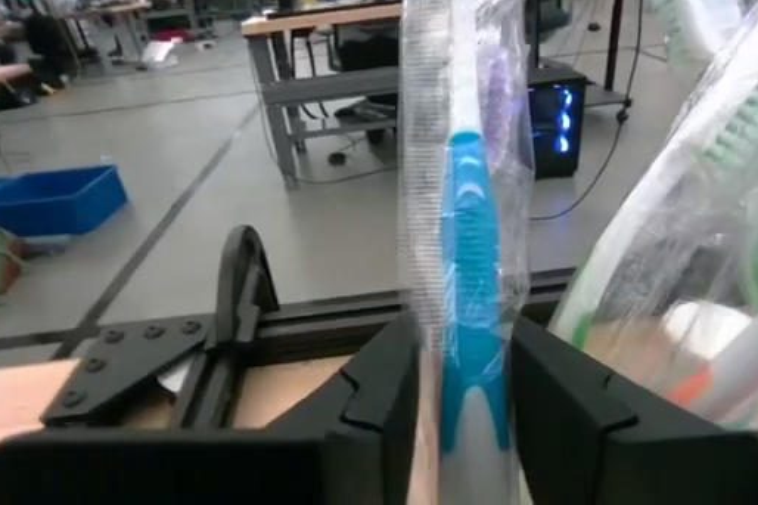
In its own frame, the gripper should go toward the blue handle at (466, 225) by 0 inches right and 1 inch up.
In this image, the depth of the blue handle at (466, 225) is roughly 4 inches.
